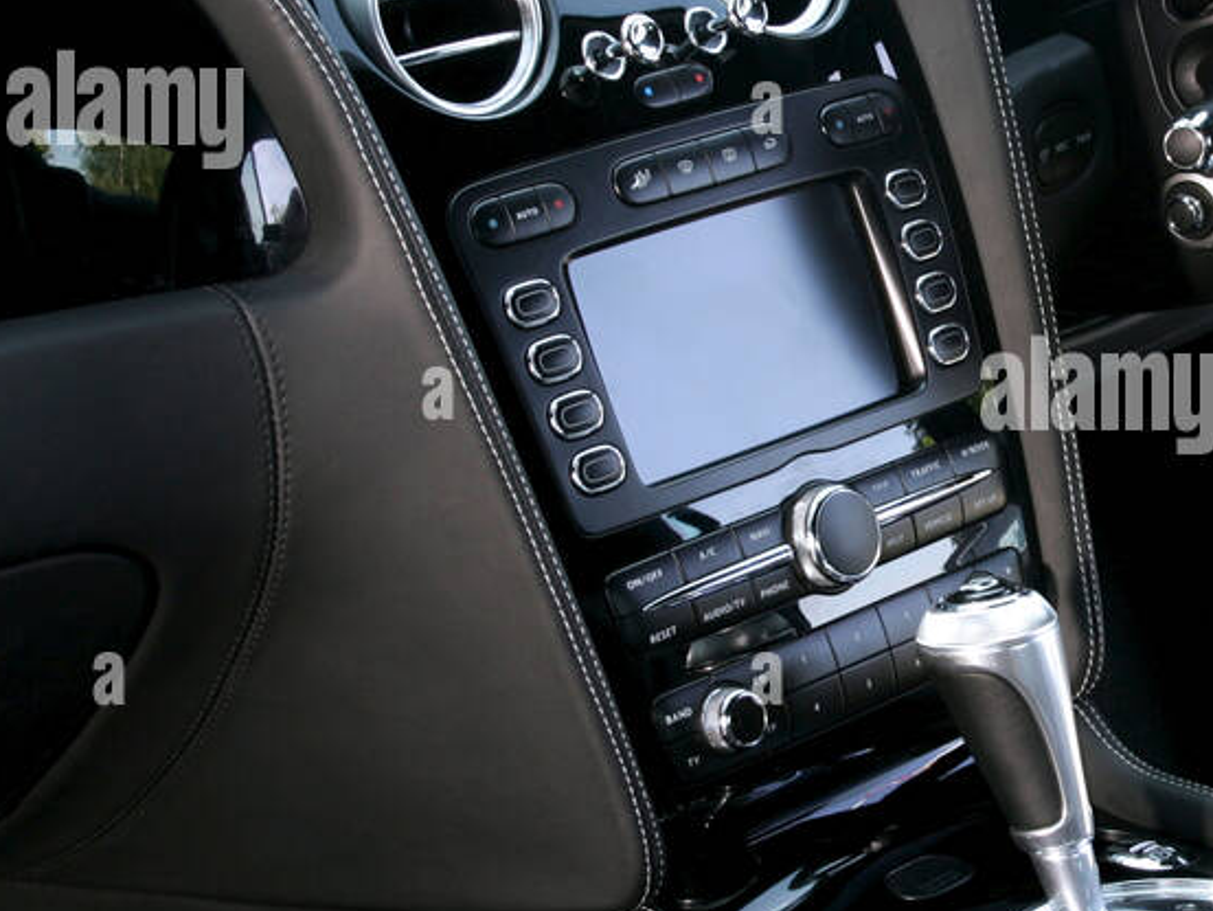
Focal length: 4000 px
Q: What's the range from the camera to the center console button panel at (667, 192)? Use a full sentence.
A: The estimated depth of the center console button panel at (667, 192) from the camera is 5.0 feet.
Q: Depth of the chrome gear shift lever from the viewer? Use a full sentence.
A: The range from the camera to the chrome gear shift lever is 4.8 feet.
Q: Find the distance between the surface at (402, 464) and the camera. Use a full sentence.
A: The distance from the camera to the surface at (402, 464) comes out to 4.7 feet.
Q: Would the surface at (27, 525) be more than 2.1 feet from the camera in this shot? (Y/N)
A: Y
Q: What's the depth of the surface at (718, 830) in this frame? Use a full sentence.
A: Seen from the camera, the surface at (718, 830) lies at a depth of 5.0 feet.
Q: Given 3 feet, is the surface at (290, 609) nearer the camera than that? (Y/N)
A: N
